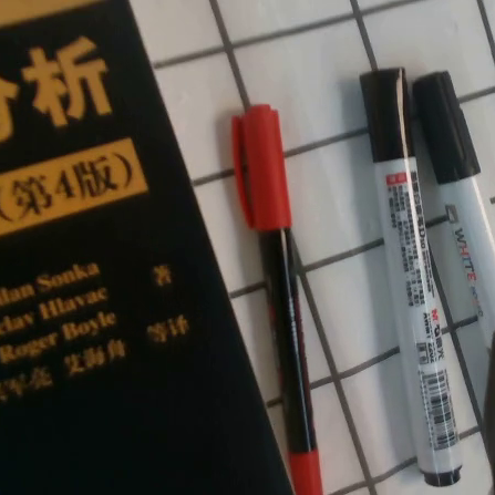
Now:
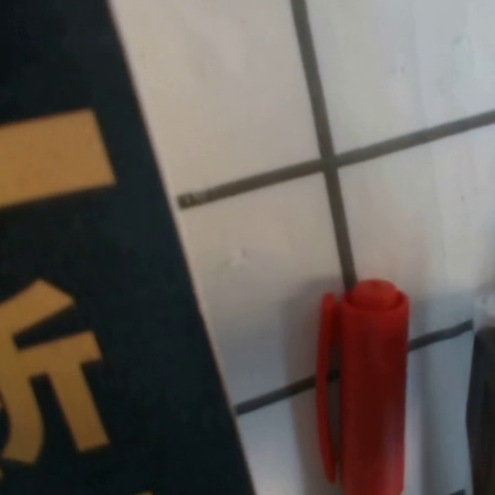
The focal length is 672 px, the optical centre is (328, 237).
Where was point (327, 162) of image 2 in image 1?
[227, 46]
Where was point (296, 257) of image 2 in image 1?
[216, 97]
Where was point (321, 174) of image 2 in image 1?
[225, 53]
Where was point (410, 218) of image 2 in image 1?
[279, 79]
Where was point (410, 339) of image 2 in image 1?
[288, 145]
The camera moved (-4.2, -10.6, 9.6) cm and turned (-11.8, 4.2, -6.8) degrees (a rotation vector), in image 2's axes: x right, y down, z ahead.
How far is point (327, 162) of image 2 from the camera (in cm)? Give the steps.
Same point in image 1: (227, 46)
Lens distortion: small
Without the rotation = (227, 46) rotated by (11.8, -4.2, 6.8) degrees = (199, -134)
Shift in y = -134 - 162 = -296 px
Pixels from centre = -134 - 237 = -371 px
Depth = (focal length · move down - pixels from centre · move ahead) / shift = (672 · (-10.6) - (-371) · 9.6) / (-296) = (-7123.2 - (-3561.6)) / (-296) = -3561.6 / (-296) = 12.0 cm
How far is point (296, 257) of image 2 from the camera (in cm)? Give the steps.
Same point in image 1: (216, 97)
Lens distortion: small
Without the rotation = (216, 97) rotated by (11.8, -4.2, 6.8) degrees = (182, -76)
Shift in y = -76 - 257 = -333 px
Pixels from centre = -76 - 237 = -313 px
Depth = (focal length · move down - pixels from centre · move ahead) / shift = (672 · (-10.6) - (-313) · 9.6) / (-333) = (-7123.2 - (-3004.8)) / (-333) = -4118.4 / (-333) = 12.4 cm
